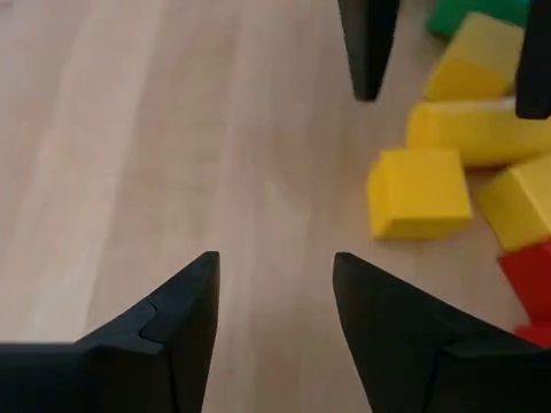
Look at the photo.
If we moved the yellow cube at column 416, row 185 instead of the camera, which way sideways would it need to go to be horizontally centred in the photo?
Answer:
Left
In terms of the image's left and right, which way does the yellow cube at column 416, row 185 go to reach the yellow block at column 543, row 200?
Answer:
Right
